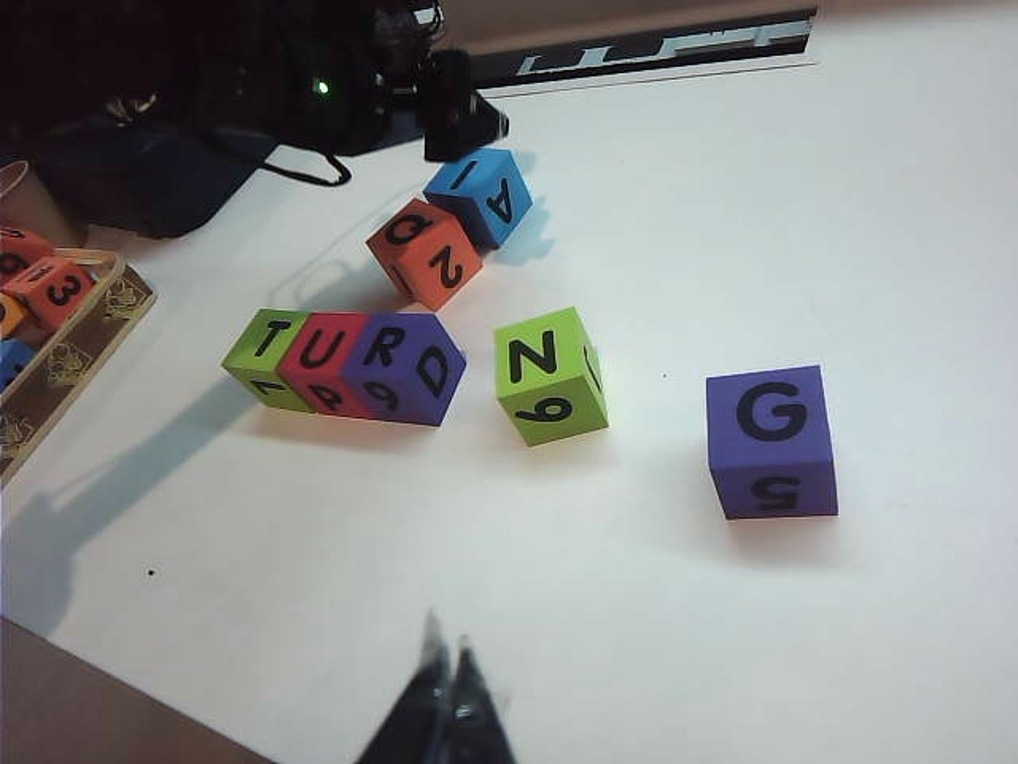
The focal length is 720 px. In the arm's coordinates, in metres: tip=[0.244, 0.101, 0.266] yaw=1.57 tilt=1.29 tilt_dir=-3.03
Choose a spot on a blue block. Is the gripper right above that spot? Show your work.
Blue block: at (482, 190)
Spot straight below the gripper: below the image
Gap right in the image: about -0.093 m
Gap up in the image: about 0.401 m
Image right, in the arm's axes = (cos(yaw), sin(yaw)) = (cos(1.57), sin(1.57)) = (0.001, 1.000)
Image up, in the arm's axes = (-sin(yaw), cos(yaw)) = (-1.000, 0.001)
Move = gap right * image right + gap up * image up = -0.093 * (0.001, 1.000) + 0.401 * (-1.000, 0.001) = (-0.401, -0.093) m
Target = tip + move = (0.244, 0.101) + (-0.401, -0.093) = (-0.157, 0.008) m
Length of the move = sqrt((-0.401)^2 + (-0.093)^2) = 0.412 m
Lined up (within 0.02 m)? 0.412 >= 0.02, so no
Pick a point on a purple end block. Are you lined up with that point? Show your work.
Purple end block: at (769, 433)
Spot straight below the gripper: below the image
Gap right in the image: about 0.053 m
Gap up in the image: about 0.159 m
Image right, in the arm's axes = (cos(yaw), sin(yaw)) = (cos(1.57), sin(1.57)) = (0.001, 1.000)
Image up, in the arm's axes = (-sin(yaw), cos(yaw)) = (-1.000, 0.001)
Move = gap right * image right + gap up * image up = 0.053 * (0.001, 1.000) + 0.159 * (-1.000, 0.001) = (-0.159, 0.053) m
Target = tip + move = (0.244, 0.101) + (-0.159, 0.053) = (0.085, 0.154) m
Length of the move = sqrt((-0.159)^2 + 0.053^2) = 0.168 m
Lined up (within 0.02 m)? 0.168 >= 0.02, so no
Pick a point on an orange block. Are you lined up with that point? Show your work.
Orange block: at (422, 247)
Spot straight below the gripper: below the image
Gap right in the image: about -0.136 m
Gap up in the image: about 0.358 m
Image right, in the arm's axes = (cos(yaw), sin(yaw)) = (cos(1.57), sin(1.57)) = (0.001, 1.000)
Image up, in the arm's axes = (-sin(yaw), cos(yaw)) = (-1.000, 0.001)
Move = gap right * image right + gap up * image up = -0.136 * (0.001, 1.000) + 0.358 * (-1.000, 0.001) = (-0.358, -0.136) m
Target = tip + move = (0.244, 0.101) + (-0.358, -0.136) = (-0.114, -0.035) m
Length of the move = sqrt((-0.358)^2 + (-0.136)^2) = 0.383 m
Lined up (within 0.02 m)? 0.383 >= 0.02, so no
